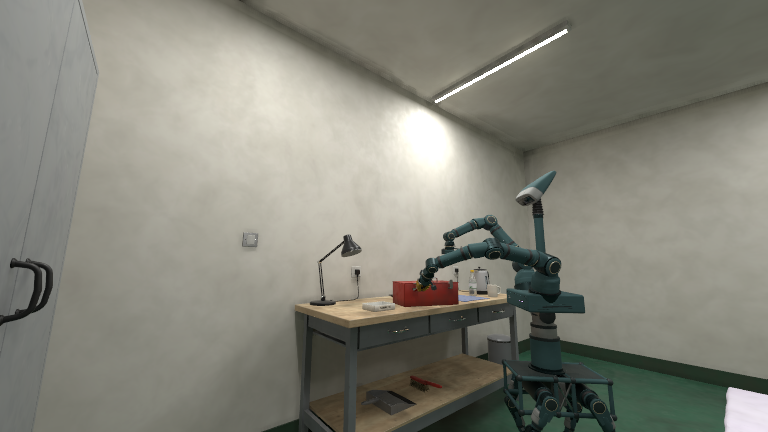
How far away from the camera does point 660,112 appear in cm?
321.9

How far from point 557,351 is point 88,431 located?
2317mm

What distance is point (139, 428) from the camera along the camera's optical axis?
134.3 cm

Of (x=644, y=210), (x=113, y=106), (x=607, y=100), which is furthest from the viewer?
(x=644, y=210)

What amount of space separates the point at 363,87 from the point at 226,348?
2.164m

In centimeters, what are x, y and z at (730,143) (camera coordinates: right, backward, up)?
(337.9, -279.9, 70.7)

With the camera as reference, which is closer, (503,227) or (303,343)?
(303,343)

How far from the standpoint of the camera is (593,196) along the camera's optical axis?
142.61 inches

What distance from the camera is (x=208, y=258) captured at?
1599 millimetres

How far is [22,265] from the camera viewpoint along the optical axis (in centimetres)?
57.9

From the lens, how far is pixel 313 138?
2110 mm

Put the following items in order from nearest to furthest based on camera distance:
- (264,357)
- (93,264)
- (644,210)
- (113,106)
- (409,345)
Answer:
(93,264), (113,106), (264,357), (409,345), (644,210)

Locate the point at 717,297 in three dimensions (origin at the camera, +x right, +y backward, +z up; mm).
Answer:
(3203, -2757, -783)

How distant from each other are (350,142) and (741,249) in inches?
147.04

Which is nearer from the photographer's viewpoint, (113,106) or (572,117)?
(113,106)

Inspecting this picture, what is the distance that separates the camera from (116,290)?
1.349 metres

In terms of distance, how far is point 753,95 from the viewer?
2.722 metres

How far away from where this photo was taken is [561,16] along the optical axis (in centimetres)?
198.2

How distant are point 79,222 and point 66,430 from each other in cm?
87.5

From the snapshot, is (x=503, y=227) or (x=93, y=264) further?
(x=503, y=227)

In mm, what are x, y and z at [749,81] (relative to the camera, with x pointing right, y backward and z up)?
(3393, -2665, 1249)

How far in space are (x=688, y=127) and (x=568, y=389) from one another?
326.0 cm

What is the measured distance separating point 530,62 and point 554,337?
7.107 feet
